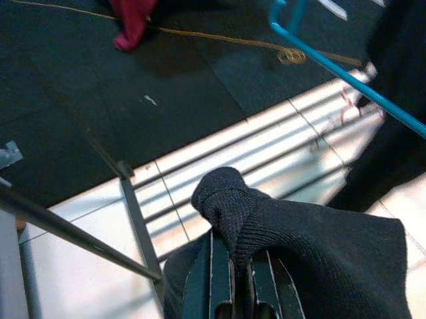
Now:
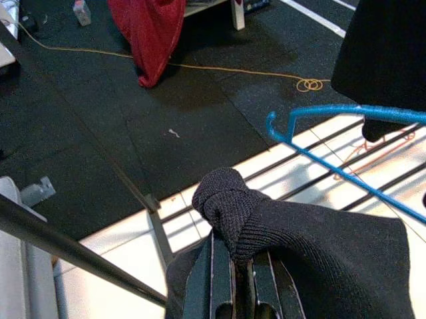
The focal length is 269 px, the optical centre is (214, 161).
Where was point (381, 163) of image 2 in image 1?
[356, 137]
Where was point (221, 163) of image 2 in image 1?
[199, 132]
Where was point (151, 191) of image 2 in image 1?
[124, 158]
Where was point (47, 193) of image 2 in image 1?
[14, 159]
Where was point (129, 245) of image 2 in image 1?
[100, 212]
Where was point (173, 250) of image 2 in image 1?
[144, 217]
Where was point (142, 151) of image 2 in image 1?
[116, 117]
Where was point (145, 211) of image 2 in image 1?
[118, 179]
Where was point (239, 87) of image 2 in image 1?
[221, 55]
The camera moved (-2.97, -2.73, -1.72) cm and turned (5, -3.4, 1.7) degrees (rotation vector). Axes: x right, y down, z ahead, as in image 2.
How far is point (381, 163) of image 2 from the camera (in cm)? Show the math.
Match in image 1: (356, 137)
Lens distortion: small
Without the rotation = (356, 137) rotated by (-5, 3.4, -1.7) degrees = (376, 156)
Disparity in y = 156 − 163 = -7 px, too small to triangulate
Depth by eye ≈ 92.8 cm
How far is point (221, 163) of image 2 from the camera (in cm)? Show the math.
Match in image 1: (199, 132)
Lens distortion: small
Without the rotation = (199, 132) rotated by (-5, 3.4, -1.7) degrees = (215, 156)
Disparity in y = 156 − 163 = -7 px, too small to triangulate
Depth by eye ≈ 100.6 cm
